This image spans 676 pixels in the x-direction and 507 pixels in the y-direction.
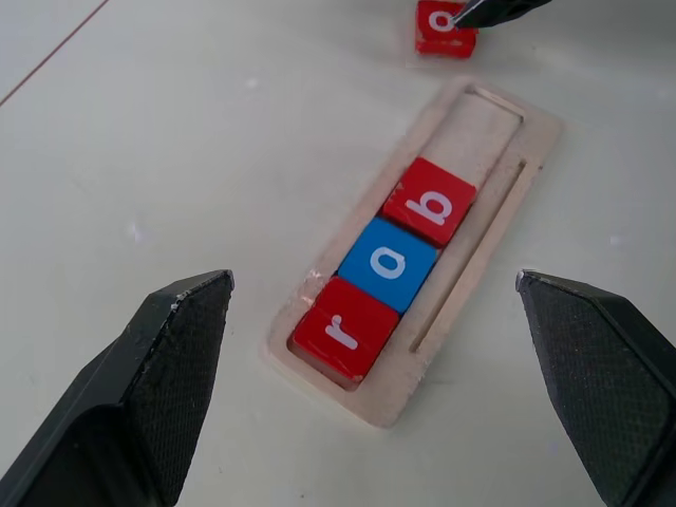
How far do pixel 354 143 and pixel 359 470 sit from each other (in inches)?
5.42

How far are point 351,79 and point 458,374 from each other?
0.146m

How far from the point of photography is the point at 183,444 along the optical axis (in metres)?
0.072

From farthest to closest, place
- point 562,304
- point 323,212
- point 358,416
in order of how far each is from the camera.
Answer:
point 323,212, point 358,416, point 562,304

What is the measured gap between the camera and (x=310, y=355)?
156mm

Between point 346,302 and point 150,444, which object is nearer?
point 150,444

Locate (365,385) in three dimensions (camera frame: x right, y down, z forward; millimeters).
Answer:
(11, 49, 156)

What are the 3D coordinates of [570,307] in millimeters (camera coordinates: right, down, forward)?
(45, 10, 80)

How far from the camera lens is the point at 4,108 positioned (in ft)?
0.630

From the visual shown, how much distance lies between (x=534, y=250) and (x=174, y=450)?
0.536ft

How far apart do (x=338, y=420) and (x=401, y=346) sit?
37mm

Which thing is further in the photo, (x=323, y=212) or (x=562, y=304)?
(x=323, y=212)

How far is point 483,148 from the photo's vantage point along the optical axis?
0.642 ft

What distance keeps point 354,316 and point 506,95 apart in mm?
137

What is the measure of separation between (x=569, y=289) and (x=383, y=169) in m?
0.120

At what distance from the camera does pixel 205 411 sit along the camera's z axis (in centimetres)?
8.4

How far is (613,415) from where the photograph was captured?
68mm

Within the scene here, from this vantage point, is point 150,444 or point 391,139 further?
point 391,139

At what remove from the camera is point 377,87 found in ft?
0.670

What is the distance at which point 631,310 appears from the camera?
7.2 centimetres

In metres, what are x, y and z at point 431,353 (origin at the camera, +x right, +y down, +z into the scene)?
(0.036, 0.038, 0.160)

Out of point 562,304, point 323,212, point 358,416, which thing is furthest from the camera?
point 323,212

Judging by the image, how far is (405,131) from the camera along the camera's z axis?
0.197m
